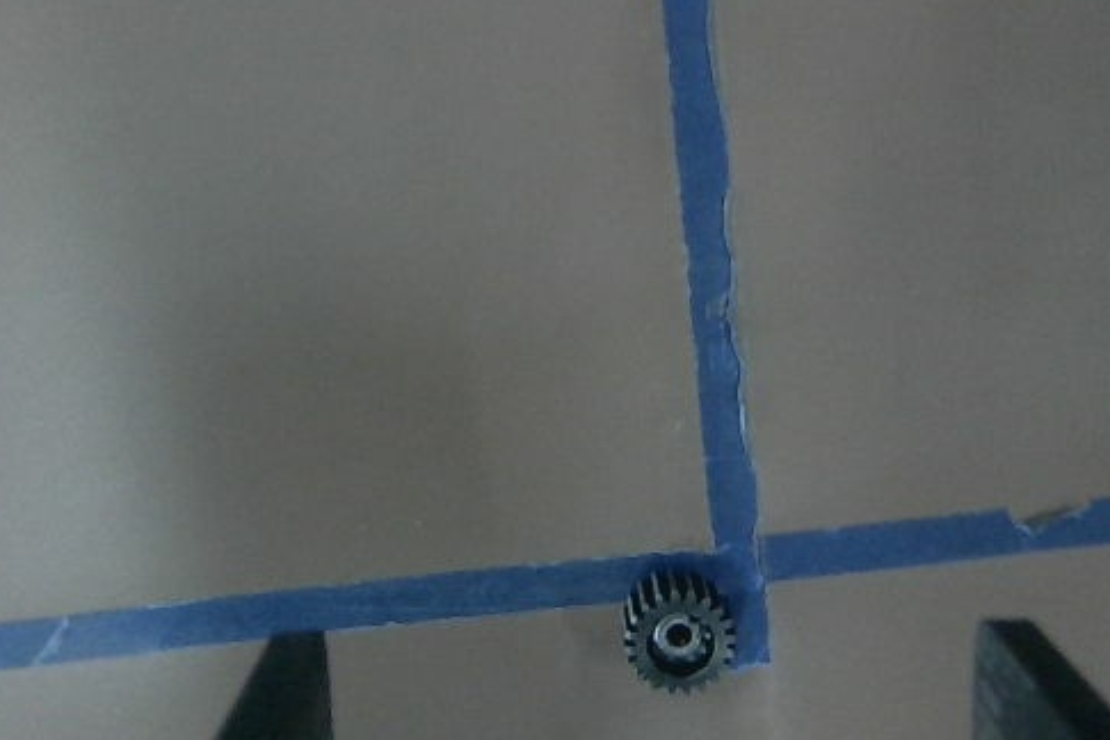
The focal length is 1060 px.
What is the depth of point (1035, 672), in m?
0.13
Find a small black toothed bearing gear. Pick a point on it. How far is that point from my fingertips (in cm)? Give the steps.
Where the fingertips would meet: pixel (643, 648), depth: about 16.0 cm
Small black toothed bearing gear: pixel (679, 620), depth: about 20.6 cm
Forward = object depth - fingertip depth = 20.6 - 16.0 = 4.6 cm
Right of the fingertips: about 1.1 cm
Down from the fingertips: about 1.1 cm
Total distance = sqrt(forward^2 + right^2 + down^2) = sqrt(4.6^2 + 1.1^2 + 1.1^2) = 4.9 cm
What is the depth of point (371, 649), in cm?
21.5
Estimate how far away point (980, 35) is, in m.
0.20
